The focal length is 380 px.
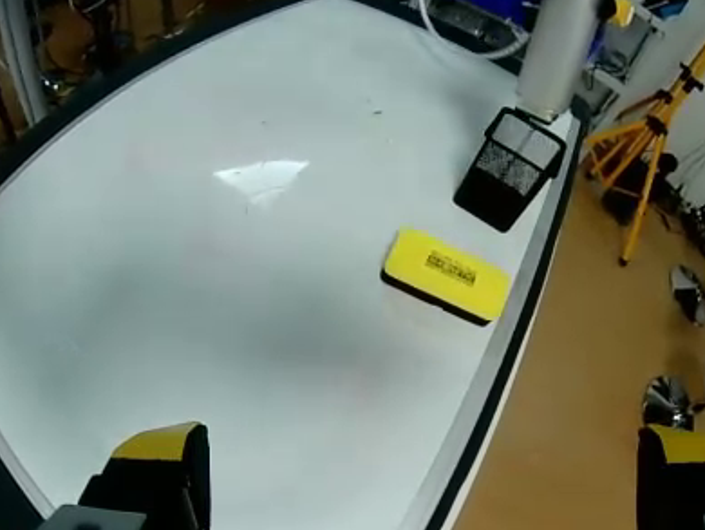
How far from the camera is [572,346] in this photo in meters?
1.224

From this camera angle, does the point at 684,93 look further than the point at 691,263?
No

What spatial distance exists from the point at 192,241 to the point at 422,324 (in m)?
0.221

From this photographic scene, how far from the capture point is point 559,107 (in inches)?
10.86

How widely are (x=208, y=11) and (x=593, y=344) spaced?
279.0 cm

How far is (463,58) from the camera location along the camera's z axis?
60.2 cm

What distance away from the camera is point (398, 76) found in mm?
523

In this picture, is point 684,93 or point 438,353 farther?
point 684,93

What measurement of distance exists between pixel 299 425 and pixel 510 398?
3.456 ft

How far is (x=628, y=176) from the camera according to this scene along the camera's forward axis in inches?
60.90

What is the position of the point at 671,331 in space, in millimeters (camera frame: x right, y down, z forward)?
(1493, 327, 1321)

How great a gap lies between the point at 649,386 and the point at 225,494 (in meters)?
1.614

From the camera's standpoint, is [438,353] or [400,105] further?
[400,105]

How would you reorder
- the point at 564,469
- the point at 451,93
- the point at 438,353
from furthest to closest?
the point at 564,469 > the point at 451,93 > the point at 438,353

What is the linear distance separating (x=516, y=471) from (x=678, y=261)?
5.379ft

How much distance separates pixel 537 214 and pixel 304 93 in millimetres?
336

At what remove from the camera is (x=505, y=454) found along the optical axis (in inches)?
39.42

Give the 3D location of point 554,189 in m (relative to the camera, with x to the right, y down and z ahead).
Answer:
(0.266, -0.104, 0.451)

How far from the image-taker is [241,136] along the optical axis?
1.337 feet

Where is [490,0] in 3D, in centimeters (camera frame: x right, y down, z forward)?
(59.9, -128.4, 142.6)

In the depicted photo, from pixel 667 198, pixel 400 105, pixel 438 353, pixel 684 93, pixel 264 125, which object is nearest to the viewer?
pixel 438 353

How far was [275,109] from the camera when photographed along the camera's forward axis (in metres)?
0.440

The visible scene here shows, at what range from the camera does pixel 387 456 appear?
0.852 feet
